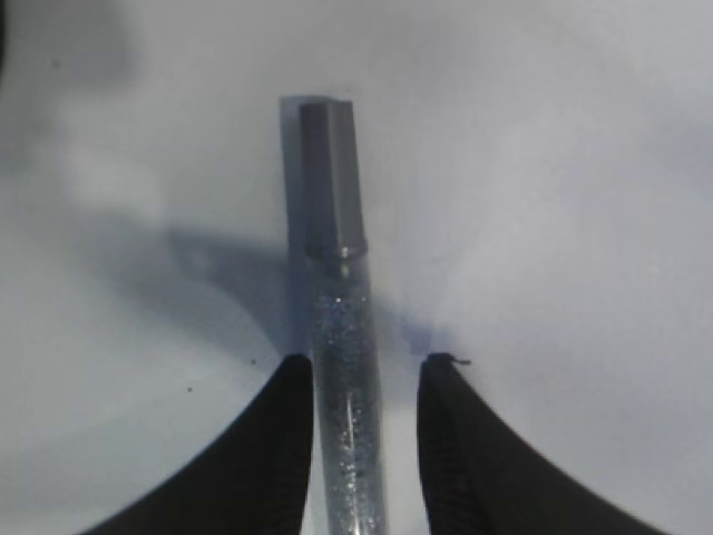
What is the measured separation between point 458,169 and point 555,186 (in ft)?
0.079

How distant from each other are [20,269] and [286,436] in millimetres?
74

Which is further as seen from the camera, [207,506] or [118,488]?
[118,488]

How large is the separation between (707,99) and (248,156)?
10.8 centimetres

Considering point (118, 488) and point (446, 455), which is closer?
point (446, 455)

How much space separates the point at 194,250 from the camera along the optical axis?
0.123 meters

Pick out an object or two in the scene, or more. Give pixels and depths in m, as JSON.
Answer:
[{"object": "silver glitter glue pen", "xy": [340, 336], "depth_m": 0.122}]

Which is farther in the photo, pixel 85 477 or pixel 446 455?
pixel 85 477

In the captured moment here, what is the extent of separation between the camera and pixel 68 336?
12.4 centimetres

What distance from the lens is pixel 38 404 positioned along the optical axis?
126 millimetres

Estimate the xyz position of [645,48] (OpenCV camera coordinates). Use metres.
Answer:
(0.066, -0.046, 0.127)

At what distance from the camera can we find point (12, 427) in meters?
0.127

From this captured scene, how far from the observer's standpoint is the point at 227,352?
0.129 metres

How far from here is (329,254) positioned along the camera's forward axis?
4.64 inches

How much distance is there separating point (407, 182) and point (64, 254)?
77mm

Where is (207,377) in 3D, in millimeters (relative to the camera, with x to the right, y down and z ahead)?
(-35, 30, 129)

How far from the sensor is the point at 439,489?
98mm

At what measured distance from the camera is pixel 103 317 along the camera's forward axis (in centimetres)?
12.4
